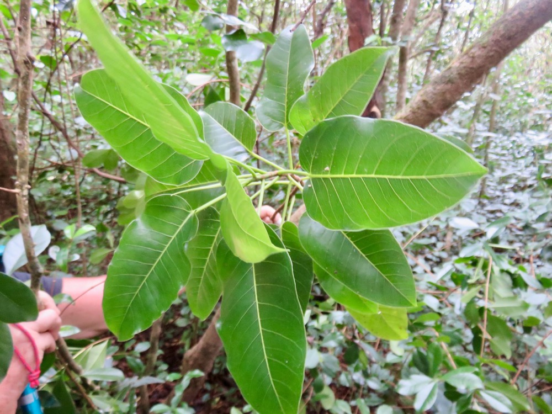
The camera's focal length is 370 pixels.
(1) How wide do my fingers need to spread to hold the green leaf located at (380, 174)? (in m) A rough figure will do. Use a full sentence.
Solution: The real-world width of the green leaf located at (380, 174) is close to 0.12 meters.
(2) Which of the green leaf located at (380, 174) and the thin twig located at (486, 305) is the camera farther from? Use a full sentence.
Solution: Of the green leaf located at (380, 174) and the thin twig located at (486, 305), the one with the larger depth is the thin twig.
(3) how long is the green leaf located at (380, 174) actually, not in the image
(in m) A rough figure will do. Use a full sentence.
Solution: The longest measurement of the green leaf located at (380, 174) is around 0.20 meters.
